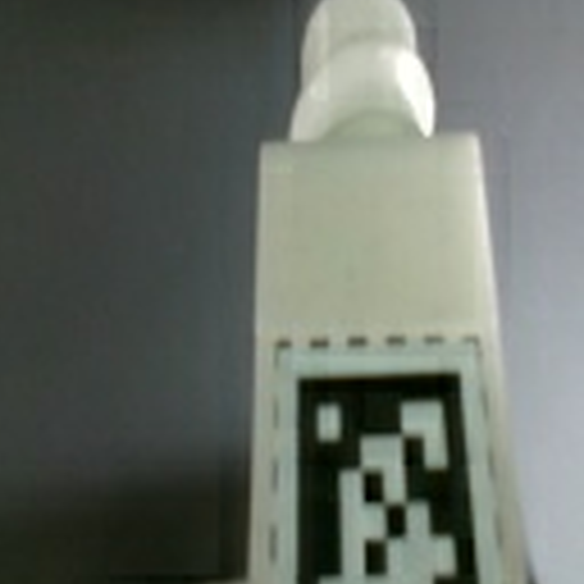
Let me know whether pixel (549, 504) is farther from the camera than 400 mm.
no
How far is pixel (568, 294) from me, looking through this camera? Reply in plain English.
Around 168 mm.
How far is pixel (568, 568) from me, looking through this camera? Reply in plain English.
The depth is 186 mm.
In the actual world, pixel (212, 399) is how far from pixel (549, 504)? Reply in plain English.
Roughly 87 mm in a straight line.
